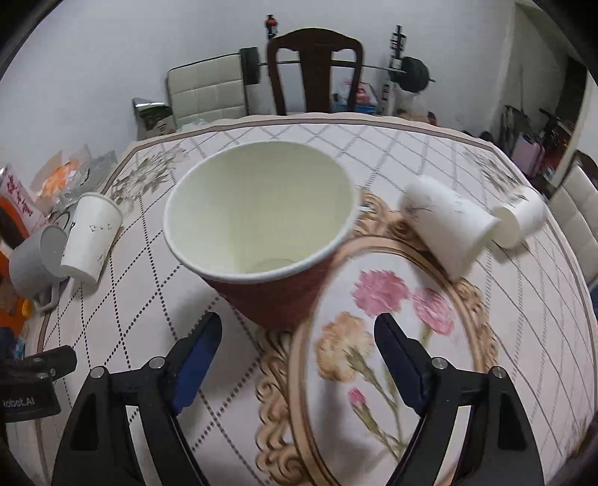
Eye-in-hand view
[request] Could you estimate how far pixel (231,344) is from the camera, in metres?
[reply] 0.16 metres
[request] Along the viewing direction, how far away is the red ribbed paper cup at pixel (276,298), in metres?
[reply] 0.10 metres
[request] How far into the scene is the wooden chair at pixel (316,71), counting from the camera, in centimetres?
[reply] 75 centimetres
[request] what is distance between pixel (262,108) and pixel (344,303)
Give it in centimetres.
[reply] 211 centimetres
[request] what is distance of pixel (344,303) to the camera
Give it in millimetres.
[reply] 178 millimetres
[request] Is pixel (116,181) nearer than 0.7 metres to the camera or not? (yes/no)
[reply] Yes
